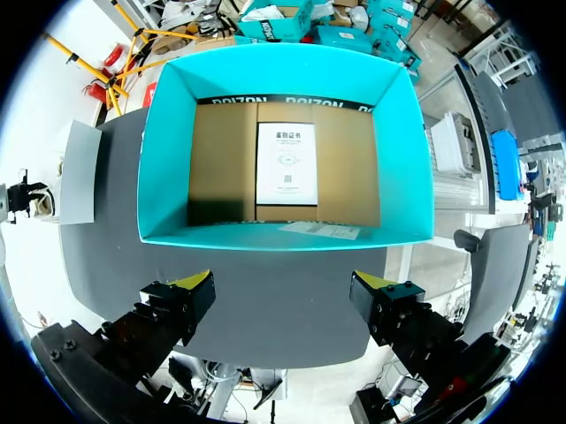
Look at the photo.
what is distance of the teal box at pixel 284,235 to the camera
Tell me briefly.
Its depth is about 244 mm.
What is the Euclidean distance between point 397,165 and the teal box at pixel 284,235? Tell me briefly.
Roughly 233 mm.
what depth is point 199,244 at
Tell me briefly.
Approximately 193 mm.
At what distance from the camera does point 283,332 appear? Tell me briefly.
Its depth is about 354 mm.
